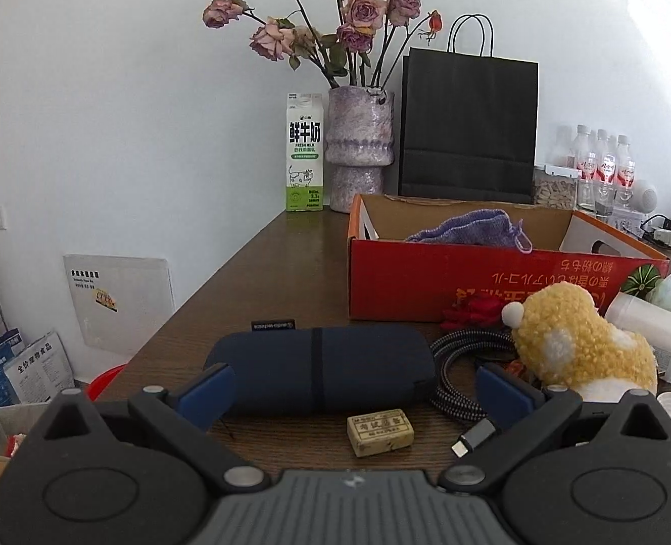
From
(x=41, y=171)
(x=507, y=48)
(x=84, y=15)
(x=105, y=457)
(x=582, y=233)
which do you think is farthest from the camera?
(x=41, y=171)

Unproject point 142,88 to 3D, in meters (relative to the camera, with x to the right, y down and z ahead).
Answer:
(-0.489, -0.459, 0.777)

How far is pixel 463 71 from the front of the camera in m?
0.61

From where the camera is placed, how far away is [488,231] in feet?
0.88

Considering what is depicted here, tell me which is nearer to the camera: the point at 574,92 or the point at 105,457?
the point at 105,457

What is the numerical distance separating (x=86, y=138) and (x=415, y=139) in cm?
87.3

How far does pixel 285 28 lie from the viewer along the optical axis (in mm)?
534

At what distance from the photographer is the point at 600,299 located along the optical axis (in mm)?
291

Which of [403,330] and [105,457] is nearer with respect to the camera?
[105,457]

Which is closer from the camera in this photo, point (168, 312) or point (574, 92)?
point (574, 92)

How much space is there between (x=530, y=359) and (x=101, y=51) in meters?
1.14

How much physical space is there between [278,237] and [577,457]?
537 millimetres

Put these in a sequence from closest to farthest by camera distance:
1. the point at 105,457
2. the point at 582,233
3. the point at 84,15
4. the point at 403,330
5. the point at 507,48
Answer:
the point at 105,457 < the point at 403,330 < the point at 582,233 < the point at 507,48 < the point at 84,15

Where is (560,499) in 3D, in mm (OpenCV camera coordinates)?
(36, 38, 46)

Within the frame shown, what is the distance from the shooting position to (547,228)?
49.5 centimetres

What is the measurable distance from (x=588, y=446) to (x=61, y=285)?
1.36 meters

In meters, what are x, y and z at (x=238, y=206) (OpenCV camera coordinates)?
(-0.227, -0.153, 0.857)

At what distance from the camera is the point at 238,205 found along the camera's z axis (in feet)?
2.81

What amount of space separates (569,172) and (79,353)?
1.55 meters

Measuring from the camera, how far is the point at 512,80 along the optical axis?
0.59 meters

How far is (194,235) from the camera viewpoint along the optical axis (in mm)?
898

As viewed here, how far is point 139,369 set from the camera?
0.807 ft

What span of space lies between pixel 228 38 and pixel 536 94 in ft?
2.20
